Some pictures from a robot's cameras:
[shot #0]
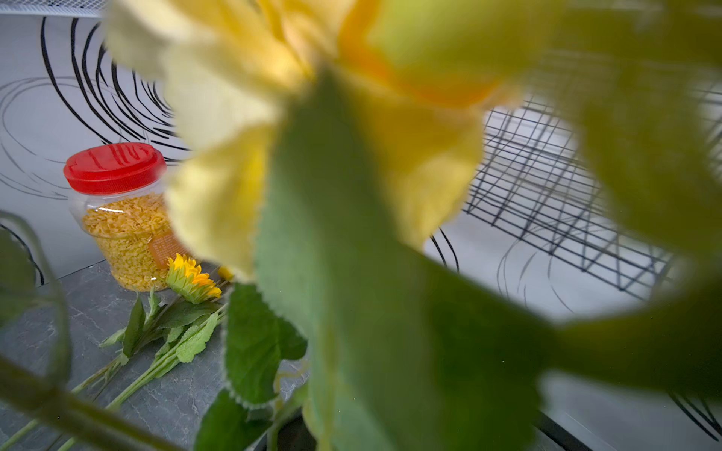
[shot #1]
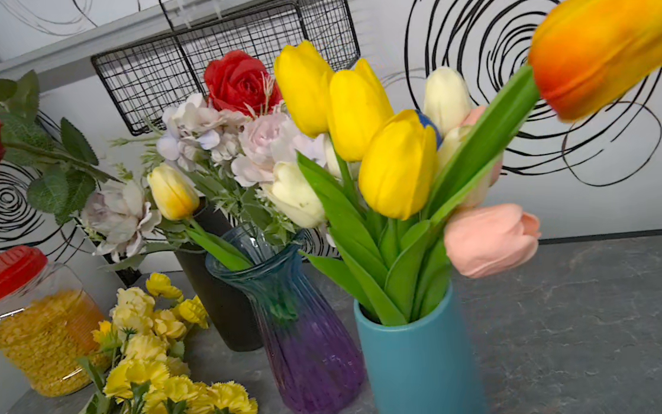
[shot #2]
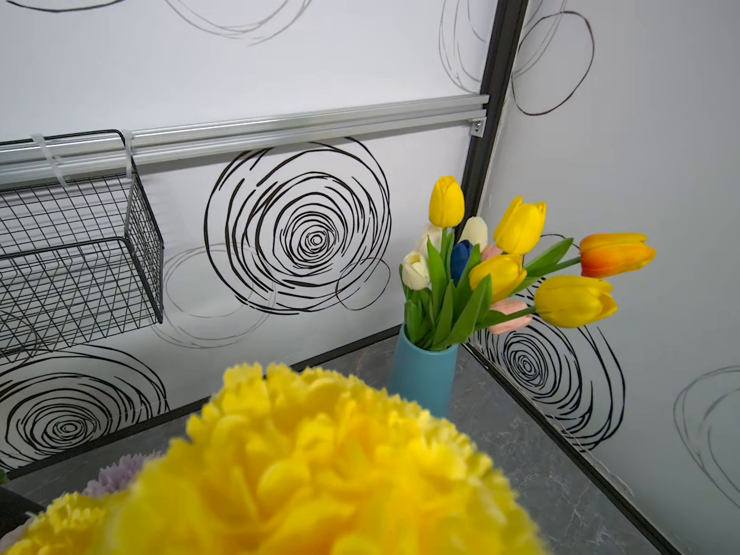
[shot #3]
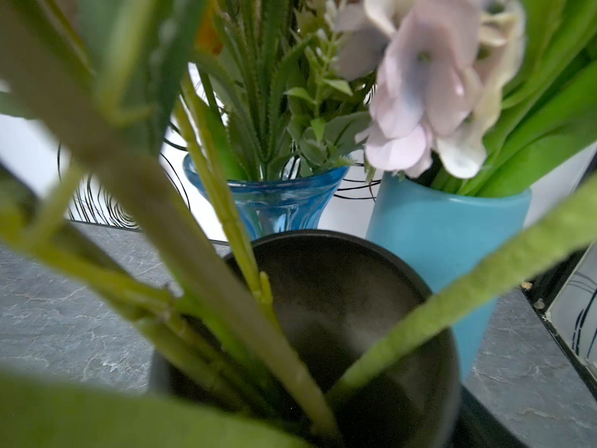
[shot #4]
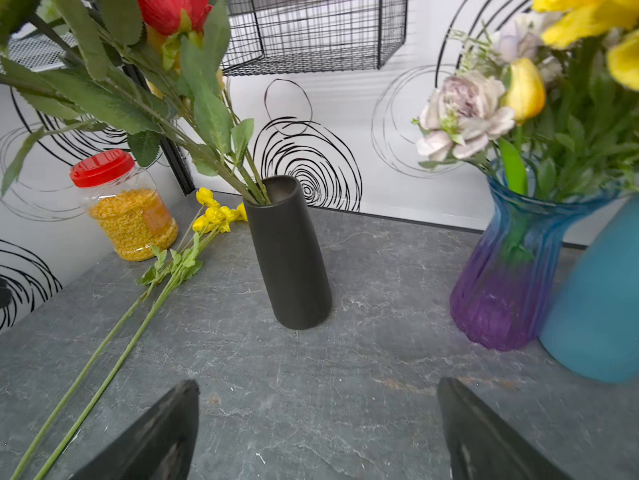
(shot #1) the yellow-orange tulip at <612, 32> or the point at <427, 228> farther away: The point at <427, 228>.
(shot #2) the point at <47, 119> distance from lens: 29.4cm.
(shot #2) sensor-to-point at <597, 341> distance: 49.3cm.
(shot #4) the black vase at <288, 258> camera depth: 33.7cm.
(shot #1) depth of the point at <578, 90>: 11.3cm.
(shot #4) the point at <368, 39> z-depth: 45.0cm.
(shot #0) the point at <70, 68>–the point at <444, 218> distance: 61.0cm.
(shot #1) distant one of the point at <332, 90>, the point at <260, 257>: The point at <260, 257>.
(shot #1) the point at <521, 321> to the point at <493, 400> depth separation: 7.3cm.
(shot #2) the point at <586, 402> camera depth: 53.3cm.
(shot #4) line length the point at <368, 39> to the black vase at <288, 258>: 37.5cm.
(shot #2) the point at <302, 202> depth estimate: 48.7cm.
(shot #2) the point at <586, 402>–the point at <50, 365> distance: 83.5cm.
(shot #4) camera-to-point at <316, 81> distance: 54.3cm.
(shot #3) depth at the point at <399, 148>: 8.5cm.
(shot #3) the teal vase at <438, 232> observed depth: 11.8cm.
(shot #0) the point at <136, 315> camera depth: 32.5cm.
